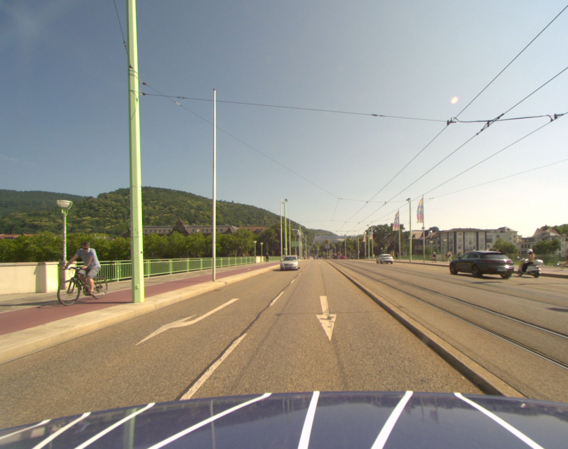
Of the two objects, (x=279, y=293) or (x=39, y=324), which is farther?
(x=279, y=293)

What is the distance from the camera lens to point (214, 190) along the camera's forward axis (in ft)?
48.7

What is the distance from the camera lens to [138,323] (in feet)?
24.1

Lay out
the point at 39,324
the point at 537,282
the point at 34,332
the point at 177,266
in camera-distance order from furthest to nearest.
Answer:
the point at 177,266 → the point at 537,282 → the point at 39,324 → the point at 34,332

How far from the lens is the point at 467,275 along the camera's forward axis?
51.4 ft

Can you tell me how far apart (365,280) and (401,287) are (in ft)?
9.91

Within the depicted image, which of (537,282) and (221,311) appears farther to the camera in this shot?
(537,282)

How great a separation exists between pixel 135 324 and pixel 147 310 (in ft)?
2.72

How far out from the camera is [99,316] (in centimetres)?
730

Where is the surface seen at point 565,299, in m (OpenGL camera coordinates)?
(8.64, -2.25, -7.25)

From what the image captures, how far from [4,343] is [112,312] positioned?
2.62 metres

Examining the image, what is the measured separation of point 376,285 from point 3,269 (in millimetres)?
13688

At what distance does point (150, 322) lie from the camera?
7.34 meters

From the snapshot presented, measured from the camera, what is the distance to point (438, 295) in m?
8.81

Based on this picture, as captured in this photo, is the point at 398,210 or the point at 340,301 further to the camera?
the point at 398,210

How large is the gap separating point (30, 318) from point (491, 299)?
12.6 meters

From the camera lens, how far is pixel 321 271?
24052mm

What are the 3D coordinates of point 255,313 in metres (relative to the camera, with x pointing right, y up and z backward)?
(-0.78, -2.56, -7.77)

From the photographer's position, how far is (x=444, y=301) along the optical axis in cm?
786

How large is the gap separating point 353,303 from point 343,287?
164 inches

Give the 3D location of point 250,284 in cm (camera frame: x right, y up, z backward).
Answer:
(-181, -339, -1536)

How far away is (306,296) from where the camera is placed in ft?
33.8

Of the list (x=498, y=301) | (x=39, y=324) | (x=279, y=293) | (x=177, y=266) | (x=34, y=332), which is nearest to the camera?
(x=34, y=332)
